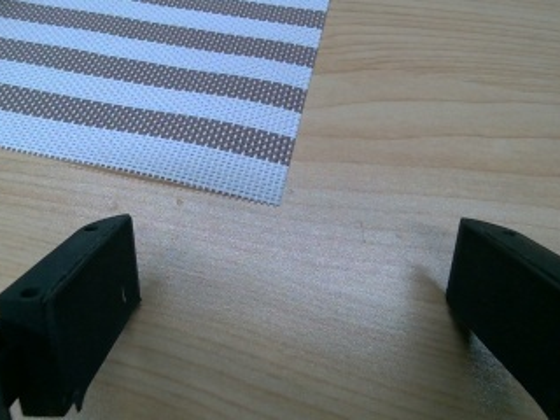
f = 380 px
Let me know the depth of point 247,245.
Roughly 10.6 cm.
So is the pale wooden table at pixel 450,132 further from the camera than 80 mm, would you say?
yes
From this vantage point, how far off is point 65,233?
Its depth is about 10.5 cm.
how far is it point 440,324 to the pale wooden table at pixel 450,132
Estimated: 6.6 cm.
